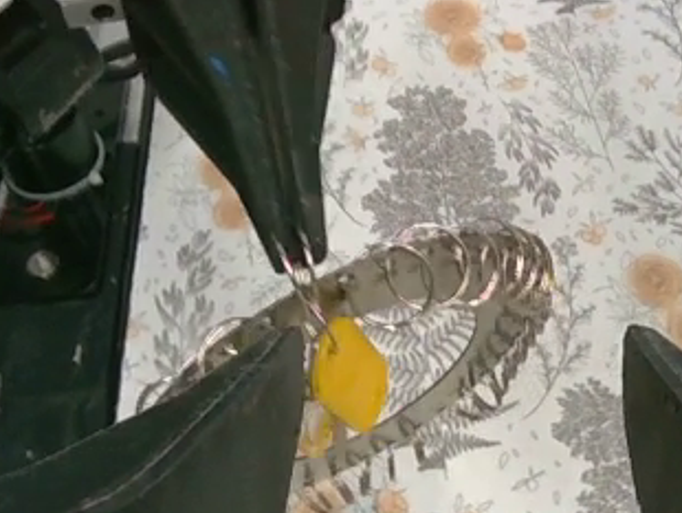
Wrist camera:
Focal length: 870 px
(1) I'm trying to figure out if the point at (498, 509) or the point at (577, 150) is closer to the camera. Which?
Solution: point at (498, 509)
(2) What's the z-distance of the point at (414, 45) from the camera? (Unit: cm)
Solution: 67.0
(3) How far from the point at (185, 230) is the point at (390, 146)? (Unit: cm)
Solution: 15.2
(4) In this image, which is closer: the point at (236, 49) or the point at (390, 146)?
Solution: point at (236, 49)
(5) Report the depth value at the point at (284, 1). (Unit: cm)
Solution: 19.6
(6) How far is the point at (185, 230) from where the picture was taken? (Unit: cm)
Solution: 59.3
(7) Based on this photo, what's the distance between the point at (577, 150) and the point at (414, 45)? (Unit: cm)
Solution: 15.8
